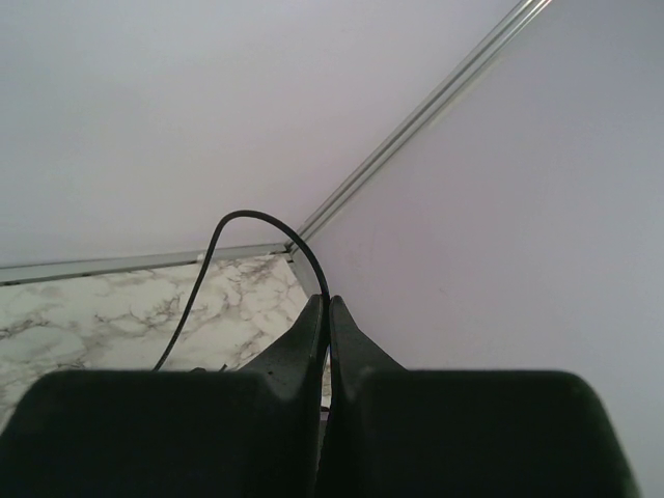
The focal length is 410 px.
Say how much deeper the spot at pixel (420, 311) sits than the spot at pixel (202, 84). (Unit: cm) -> ~39 cm
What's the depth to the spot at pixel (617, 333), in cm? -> ~68 cm
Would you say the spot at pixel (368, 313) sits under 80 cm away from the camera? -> nope
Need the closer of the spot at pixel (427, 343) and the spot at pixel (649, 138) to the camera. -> the spot at pixel (649, 138)
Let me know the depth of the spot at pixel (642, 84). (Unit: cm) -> ~63 cm
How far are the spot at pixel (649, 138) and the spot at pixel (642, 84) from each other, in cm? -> ~9 cm
